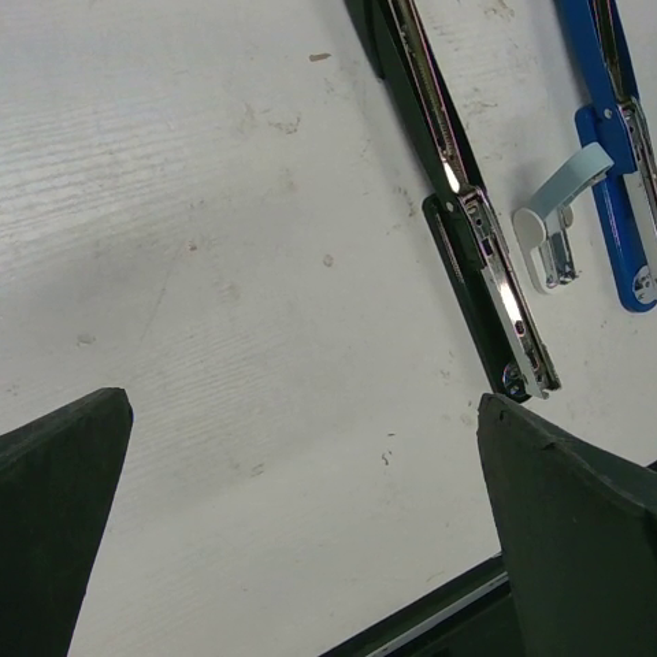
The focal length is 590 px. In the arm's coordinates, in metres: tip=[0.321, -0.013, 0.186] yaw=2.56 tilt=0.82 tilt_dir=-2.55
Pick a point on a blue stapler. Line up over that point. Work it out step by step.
Blue stapler: pixel (646, 259)
Where the gripper would land: (186, 319)
Error right in the picture ≈ 0.311 m
Error up in the picture ≈ 0.032 m
Picture right, in the arm's axes = (cos(yaw), sin(yaw)) = (cos(2.56), sin(2.56)) = (-0.836, 0.549)
Picture up, in the arm's axes = (-sin(yaw), cos(yaw)) = (-0.549, -0.836)
Move = error right × picture right + error up × picture up = 0.311 × (-0.836, 0.549) + 0.032 × (-0.549, -0.836) = (-0.278, 0.144) m
Goal = tip + move = (0.321, -0.013) + (-0.278, 0.144) = (0.043, 0.131) m
Length of the move = √((-0.278)² + 0.144²) = 0.313 m
Lined up already (within 0.02 m)? 0.313 ≥ 0.02, so no
